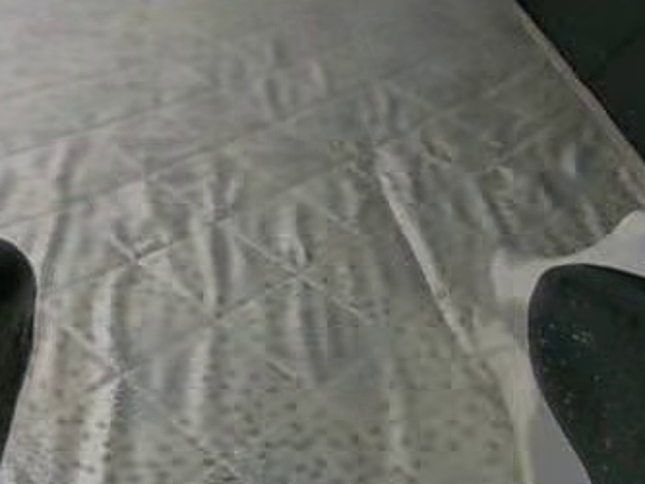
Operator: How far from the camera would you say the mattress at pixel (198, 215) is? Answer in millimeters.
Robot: From where the picture was taken, the mattress at pixel (198, 215) is about 736 millimeters away.
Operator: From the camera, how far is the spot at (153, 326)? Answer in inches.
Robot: The camera is separated from the spot at (153, 326) by 24.2 inches.
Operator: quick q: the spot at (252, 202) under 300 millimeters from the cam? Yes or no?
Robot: no
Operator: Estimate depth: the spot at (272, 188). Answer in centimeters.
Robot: The spot at (272, 188) has a depth from the camera of 79.3 centimeters.
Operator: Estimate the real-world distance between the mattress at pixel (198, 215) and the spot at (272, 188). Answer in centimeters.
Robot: The Euclidean distance from the mattress at pixel (198, 215) to the spot at (272, 188) measures 9.2 centimeters.
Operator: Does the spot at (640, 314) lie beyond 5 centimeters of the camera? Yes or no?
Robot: yes
